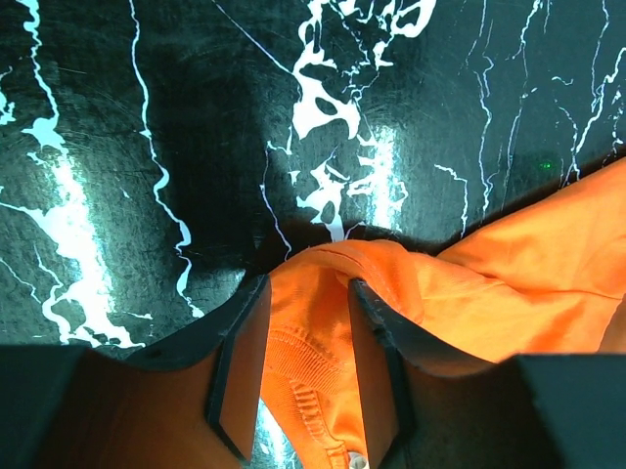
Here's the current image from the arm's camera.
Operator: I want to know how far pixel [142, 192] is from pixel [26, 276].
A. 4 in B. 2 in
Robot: B
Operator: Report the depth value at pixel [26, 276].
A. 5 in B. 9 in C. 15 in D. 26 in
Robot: A
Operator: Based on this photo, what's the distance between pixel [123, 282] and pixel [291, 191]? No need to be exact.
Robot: 3 in
